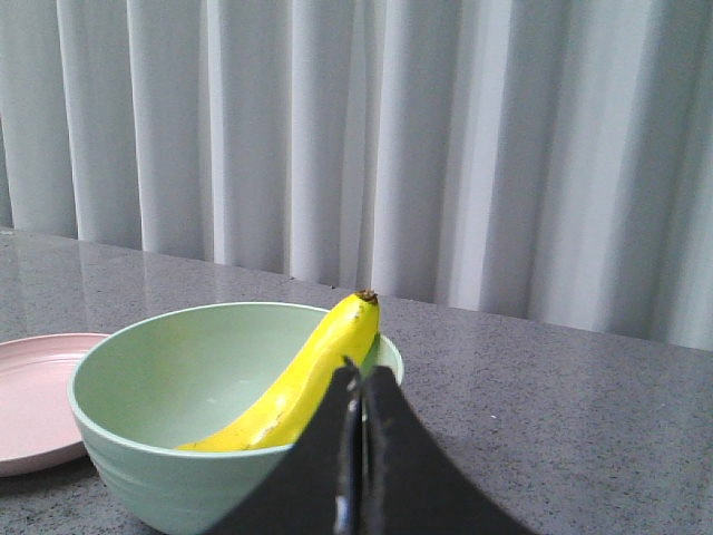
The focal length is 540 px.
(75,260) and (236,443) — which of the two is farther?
(75,260)

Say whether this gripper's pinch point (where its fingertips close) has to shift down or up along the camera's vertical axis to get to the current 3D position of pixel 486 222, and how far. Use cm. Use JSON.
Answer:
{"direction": "up", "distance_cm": 7.4}

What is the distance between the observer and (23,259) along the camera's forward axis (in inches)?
33.38

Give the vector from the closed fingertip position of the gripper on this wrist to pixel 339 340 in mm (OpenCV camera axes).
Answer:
(-15, 25, 249)

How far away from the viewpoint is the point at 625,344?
2.065 feet

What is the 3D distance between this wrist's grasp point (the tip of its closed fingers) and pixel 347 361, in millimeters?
247

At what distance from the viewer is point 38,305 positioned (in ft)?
2.197

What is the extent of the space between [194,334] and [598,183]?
48.9 cm

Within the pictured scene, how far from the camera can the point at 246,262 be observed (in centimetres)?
87.1

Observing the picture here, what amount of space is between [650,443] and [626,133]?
340mm

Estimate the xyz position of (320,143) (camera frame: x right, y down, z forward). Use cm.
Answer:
(-5.7, -15.9, 76.9)

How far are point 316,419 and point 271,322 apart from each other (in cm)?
34.8

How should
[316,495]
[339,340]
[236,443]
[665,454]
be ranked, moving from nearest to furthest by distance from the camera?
[316,495] → [236,443] → [339,340] → [665,454]

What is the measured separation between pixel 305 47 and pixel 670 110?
0.448 m

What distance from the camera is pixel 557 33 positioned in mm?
640

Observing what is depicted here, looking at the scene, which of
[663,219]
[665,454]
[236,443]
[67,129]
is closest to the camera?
[236,443]

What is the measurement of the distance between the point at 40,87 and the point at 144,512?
906 mm

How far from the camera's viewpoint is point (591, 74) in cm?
63.2

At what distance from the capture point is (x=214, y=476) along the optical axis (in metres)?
0.251

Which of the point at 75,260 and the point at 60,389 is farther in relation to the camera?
the point at 75,260

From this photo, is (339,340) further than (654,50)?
No

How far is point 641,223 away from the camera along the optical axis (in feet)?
2.096

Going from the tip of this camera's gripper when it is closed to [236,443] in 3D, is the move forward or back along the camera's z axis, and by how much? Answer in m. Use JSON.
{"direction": "forward", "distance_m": 0.211}

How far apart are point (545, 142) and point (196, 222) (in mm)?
562

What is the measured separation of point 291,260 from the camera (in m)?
0.842

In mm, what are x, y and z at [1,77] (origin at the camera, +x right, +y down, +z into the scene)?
(-621, -308, 950)

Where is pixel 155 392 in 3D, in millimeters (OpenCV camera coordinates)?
(-142, 95, 380)
